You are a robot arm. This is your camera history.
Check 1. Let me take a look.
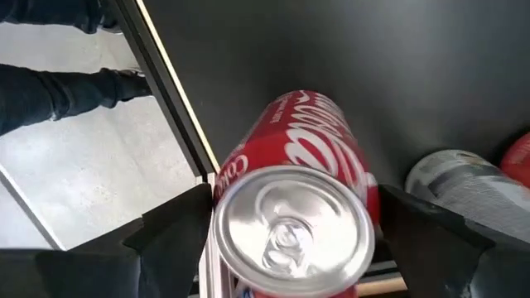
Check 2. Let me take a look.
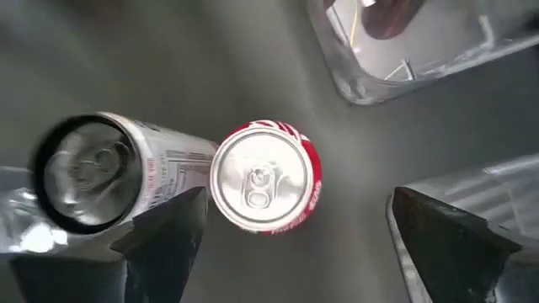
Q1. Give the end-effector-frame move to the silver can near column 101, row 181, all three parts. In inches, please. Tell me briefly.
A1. Move the gripper 3 inches left, 0 inches up and 1 inch forward.

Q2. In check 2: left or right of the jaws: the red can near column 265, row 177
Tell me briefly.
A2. Looks like left.

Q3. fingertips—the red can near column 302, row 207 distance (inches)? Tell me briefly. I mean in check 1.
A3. Close to 1 inch.

